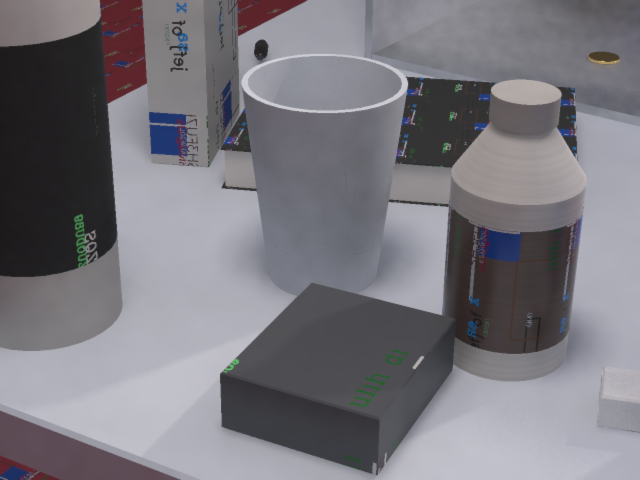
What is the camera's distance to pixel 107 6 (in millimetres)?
3291

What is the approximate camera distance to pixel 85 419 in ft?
1.78

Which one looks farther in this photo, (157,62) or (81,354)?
(157,62)

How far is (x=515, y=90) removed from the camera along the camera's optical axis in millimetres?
537

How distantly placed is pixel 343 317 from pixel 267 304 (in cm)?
7.6

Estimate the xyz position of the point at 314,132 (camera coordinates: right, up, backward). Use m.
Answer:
(-0.003, 0.050, -0.579)

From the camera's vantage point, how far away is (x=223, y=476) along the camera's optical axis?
0.51 meters

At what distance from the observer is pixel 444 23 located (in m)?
1.01

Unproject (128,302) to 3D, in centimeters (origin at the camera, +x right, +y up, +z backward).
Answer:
(-9.6, -3.1, -62.9)

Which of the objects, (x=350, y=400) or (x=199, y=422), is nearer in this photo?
(x=350, y=400)

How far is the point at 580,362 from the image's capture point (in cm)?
58.4

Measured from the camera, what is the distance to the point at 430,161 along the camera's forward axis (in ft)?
2.37

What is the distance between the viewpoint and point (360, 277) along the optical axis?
2.081 ft

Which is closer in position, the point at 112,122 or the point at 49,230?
the point at 49,230

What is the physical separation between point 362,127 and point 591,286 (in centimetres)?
15.7

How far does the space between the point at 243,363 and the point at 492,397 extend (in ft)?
0.38

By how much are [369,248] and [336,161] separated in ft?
0.20
